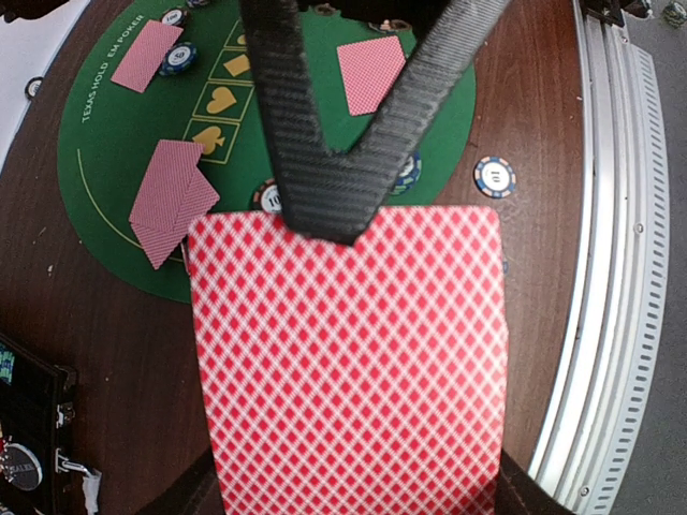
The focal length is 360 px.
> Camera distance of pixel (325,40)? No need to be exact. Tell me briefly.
The depth of pixel (325,40) is 13 in.
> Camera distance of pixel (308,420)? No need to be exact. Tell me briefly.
The depth of pixel (308,420) is 3 in.
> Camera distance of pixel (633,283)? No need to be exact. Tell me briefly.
The depth of pixel (633,283) is 11 in.
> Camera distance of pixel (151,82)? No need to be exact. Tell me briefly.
The depth of pixel (151,82) is 13 in.
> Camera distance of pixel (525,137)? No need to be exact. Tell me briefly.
The depth of pixel (525,137) is 12 in.
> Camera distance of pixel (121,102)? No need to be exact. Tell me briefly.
The depth of pixel (121,102) is 13 in.
